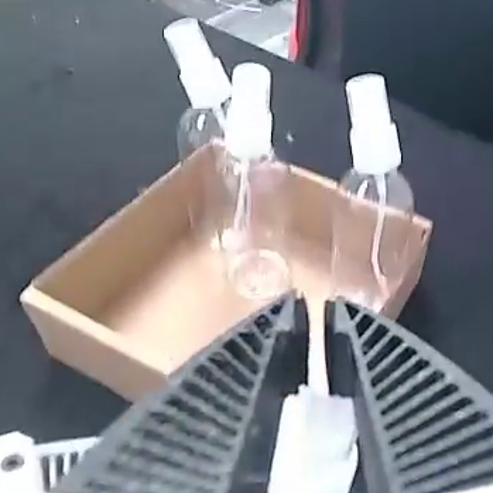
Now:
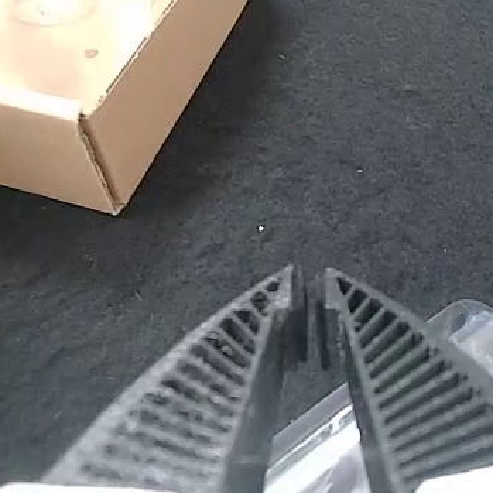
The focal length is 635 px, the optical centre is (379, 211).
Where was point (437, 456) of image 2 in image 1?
on the gripper
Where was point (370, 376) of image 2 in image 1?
on the gripper
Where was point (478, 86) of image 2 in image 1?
out of view
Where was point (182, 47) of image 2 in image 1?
hidden
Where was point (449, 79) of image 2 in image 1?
out of view
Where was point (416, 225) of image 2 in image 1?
out of view
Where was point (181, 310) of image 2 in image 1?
out of view
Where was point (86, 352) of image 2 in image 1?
out of view
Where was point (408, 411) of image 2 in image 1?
on the gripper
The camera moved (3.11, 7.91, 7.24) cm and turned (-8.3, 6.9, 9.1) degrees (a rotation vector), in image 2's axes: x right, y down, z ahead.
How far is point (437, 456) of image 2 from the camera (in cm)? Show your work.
In image 1: it moves with the camera, so can't triangulate
Depth ≈ 9.1 cm
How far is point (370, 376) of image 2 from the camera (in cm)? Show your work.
In image 1: it moves with the camera, so can't triangulate
Depth ≈ 10.8 cm
